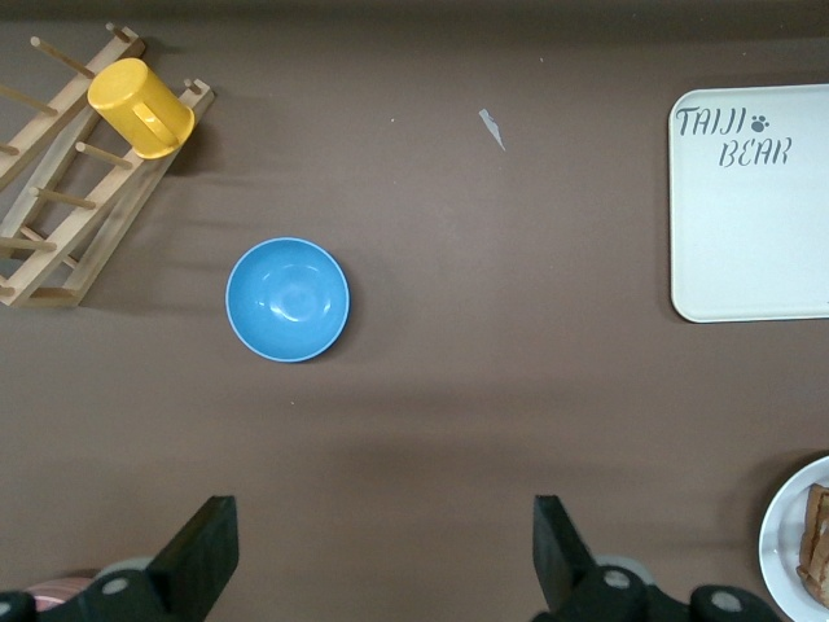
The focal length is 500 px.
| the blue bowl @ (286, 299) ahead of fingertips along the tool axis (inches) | 16.5 |
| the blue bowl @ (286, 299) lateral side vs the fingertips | left |
